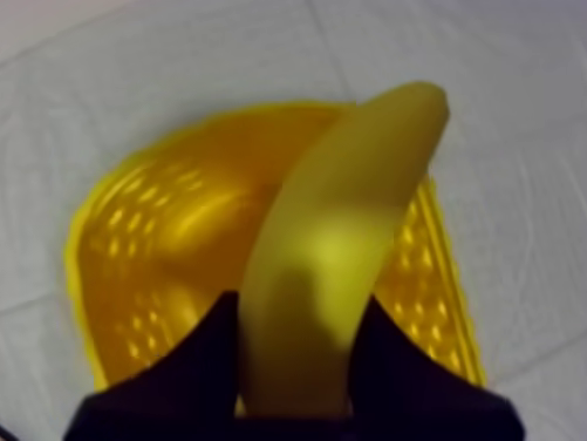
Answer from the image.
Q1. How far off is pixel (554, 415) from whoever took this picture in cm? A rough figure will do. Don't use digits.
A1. Thirty-one centimetres

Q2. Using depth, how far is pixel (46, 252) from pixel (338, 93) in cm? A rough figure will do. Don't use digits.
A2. Twenty-four centimetres

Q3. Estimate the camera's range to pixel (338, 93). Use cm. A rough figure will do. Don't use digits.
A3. Thirty-two centimetres

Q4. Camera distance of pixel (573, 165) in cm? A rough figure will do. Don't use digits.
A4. Thirty-two centimetres

